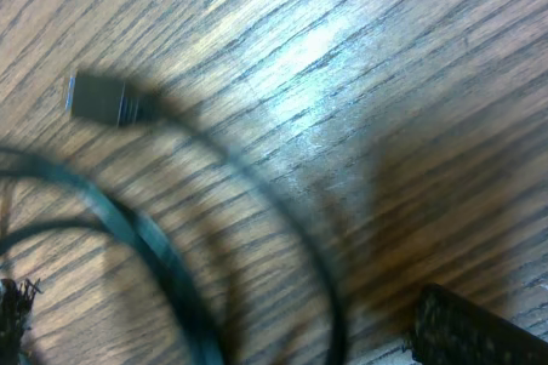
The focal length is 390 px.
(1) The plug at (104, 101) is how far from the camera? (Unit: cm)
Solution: 12.6
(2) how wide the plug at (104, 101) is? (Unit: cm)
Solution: 1.5
